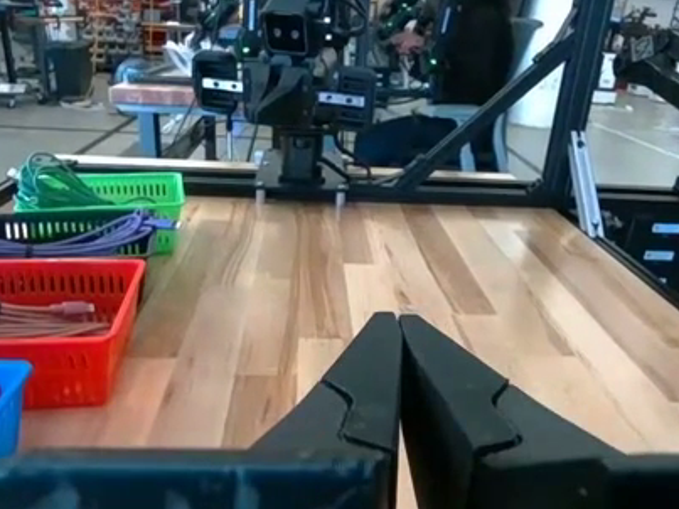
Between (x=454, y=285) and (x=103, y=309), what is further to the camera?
(x=454, y=285)

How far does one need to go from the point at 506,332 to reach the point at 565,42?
48.3 centimetres

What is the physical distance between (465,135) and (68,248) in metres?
0.560

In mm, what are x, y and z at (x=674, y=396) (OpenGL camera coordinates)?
(239, -102, -382)

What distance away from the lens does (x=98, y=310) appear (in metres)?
0.425

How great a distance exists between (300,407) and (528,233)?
0.661 m

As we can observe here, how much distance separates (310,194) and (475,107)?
1654 mm

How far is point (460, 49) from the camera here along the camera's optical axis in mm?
2171

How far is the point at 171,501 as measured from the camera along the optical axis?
35 mm

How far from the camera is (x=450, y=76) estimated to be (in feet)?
7.234

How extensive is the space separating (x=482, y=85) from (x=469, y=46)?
0.162 meters

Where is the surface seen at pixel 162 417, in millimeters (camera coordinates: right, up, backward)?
(-112, -103, -347)

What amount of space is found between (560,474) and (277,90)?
0.523 metres

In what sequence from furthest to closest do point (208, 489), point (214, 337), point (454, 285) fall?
point (454, 285), point (214, 337), point (208, 489)

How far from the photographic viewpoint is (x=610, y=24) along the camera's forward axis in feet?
2.328

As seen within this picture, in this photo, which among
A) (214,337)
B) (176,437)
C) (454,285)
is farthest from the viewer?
(454,285)

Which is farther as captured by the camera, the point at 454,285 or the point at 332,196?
the point at 332,196

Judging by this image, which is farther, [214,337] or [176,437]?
[214,337]

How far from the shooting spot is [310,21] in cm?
53.7

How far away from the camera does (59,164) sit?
55.8 centimetres

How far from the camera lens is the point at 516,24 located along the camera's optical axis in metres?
2.196

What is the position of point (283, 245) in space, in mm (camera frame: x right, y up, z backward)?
(-60, 10, -595)

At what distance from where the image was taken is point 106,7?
163.39 inches
